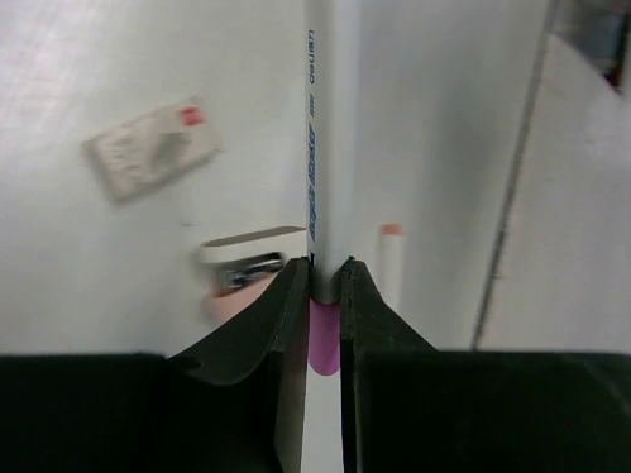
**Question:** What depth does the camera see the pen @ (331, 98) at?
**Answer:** 11.6 centimeters.

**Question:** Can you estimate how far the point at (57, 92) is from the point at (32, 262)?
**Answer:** 7.6 centimeters.

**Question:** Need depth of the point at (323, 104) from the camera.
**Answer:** 11.7 centimeters.

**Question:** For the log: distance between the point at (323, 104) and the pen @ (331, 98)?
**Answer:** 0.3 centimeters.

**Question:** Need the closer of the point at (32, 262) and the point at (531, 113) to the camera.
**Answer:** The point at (32, 262).

